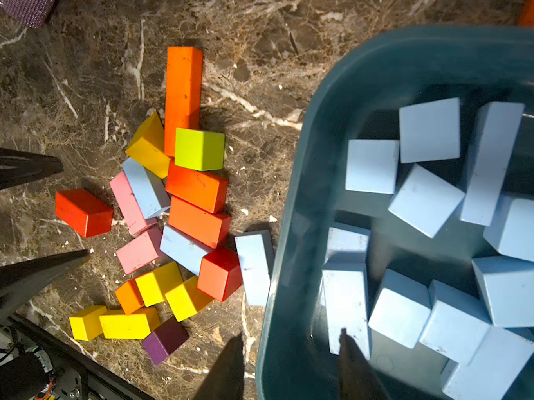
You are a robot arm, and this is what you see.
Pointing the TCP at the tray located at column 442, row 37 means moving it in the image up.
For alignment with the tray located at column 442, row 37, the direction of travel is right.
Along where the gripper points, the separation between its tips and the tray located at column 442, row 37 is 64 mm.
